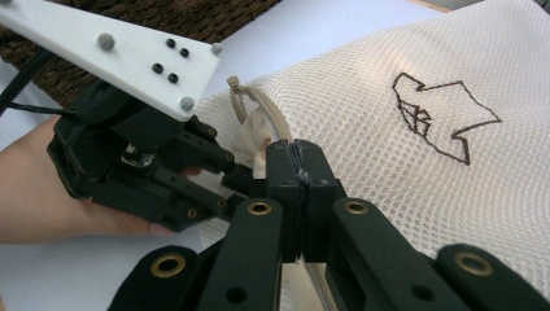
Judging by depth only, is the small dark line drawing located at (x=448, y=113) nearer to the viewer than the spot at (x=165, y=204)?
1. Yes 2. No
2.
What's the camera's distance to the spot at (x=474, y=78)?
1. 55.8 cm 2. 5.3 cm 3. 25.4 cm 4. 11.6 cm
3.
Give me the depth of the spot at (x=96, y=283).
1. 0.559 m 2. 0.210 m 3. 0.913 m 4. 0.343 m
2.
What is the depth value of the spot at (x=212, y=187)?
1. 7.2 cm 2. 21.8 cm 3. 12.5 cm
2.
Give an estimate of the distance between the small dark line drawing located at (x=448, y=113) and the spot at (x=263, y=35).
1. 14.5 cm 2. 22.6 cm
2.
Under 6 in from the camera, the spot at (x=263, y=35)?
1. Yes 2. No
2.
